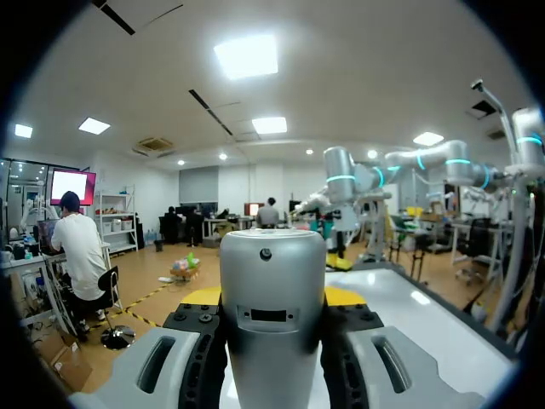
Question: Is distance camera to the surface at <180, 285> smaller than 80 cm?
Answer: no

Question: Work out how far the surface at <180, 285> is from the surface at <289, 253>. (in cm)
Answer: about 263.9 cm

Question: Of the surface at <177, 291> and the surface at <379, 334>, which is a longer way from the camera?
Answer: the surface at <177, 291>

